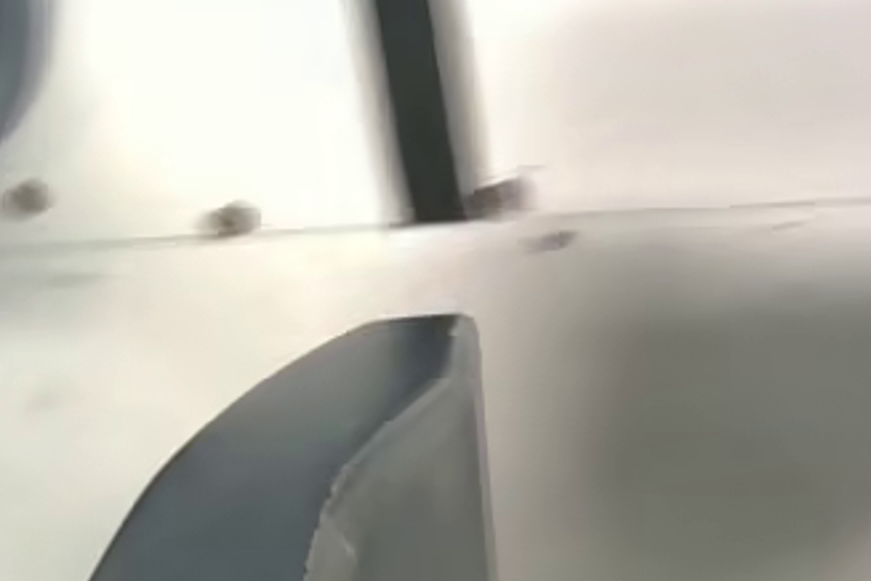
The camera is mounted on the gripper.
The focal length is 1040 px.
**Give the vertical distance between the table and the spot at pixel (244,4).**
It's 0 millimetres up.

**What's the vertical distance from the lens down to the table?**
It's 219 millimetres up.

